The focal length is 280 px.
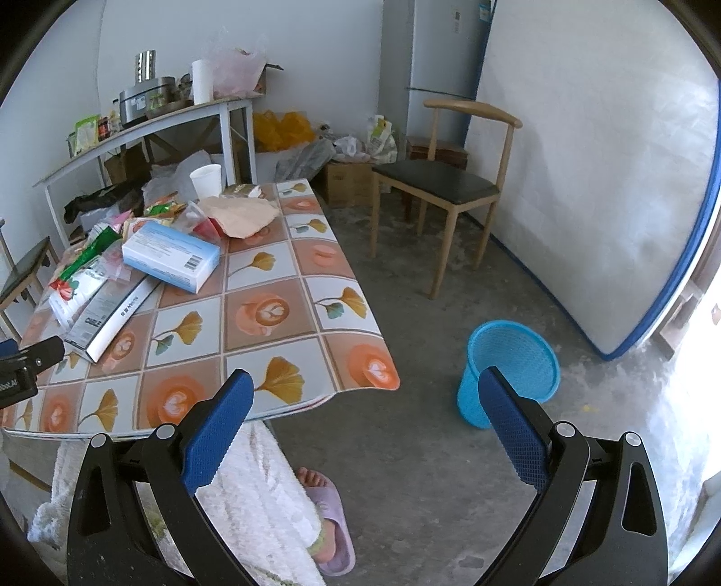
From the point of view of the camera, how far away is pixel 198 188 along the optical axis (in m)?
0.47

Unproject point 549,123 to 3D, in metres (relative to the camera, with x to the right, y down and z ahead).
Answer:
(0.797, -0.771, 0.852)

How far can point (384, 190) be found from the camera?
1734 millimetres

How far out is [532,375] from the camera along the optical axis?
2.020ft

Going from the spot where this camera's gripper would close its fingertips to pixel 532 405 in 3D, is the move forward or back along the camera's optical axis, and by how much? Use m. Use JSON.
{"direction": "back", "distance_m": 0.052}

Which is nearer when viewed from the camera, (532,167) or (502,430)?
(502,430)

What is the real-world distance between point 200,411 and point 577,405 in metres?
1.00

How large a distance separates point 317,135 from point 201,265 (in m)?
1.81

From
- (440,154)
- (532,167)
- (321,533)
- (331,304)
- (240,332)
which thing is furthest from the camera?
(440,154)

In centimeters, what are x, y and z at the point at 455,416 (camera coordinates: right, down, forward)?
(23.7, 32.4, 68.6)

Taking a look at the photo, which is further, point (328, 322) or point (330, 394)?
point (328, 322)

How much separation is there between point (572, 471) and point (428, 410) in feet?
2.34

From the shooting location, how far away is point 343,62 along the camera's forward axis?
5.026 feet

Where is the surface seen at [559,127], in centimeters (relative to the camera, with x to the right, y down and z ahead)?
(81.2, -73.0, 80.7)

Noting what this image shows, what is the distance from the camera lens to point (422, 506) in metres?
0.51

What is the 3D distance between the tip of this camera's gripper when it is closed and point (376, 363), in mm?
136

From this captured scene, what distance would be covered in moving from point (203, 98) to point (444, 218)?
54.34 inches

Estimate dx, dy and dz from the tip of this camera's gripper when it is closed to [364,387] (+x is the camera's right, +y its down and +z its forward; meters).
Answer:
(-0.005, 0.041, 0.104)

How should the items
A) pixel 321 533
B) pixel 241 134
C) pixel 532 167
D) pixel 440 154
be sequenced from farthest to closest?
pixel 241 134, pixel 440 154, pixel 532 167, pixel 321 533

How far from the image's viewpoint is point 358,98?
69.33 inches

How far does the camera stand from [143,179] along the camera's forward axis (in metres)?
1.10

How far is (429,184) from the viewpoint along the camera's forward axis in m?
0.84

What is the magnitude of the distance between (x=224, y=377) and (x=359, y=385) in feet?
0.41

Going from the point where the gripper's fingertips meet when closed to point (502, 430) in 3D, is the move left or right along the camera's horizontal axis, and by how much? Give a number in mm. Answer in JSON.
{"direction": "right", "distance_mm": 48}

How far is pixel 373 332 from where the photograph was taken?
0.30 meters

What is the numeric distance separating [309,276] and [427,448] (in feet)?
1.78
